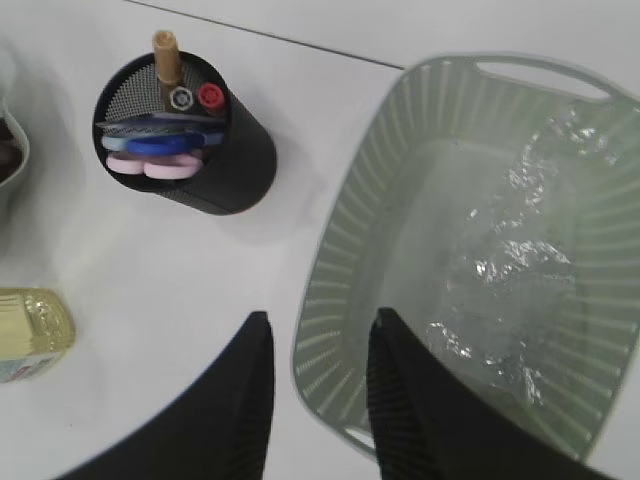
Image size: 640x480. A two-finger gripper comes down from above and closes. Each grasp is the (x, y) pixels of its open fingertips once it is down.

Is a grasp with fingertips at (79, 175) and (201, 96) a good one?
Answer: No

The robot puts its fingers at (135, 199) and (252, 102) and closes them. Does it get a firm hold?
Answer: Yes

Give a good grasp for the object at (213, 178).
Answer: [[174, 208], [209, 58]]

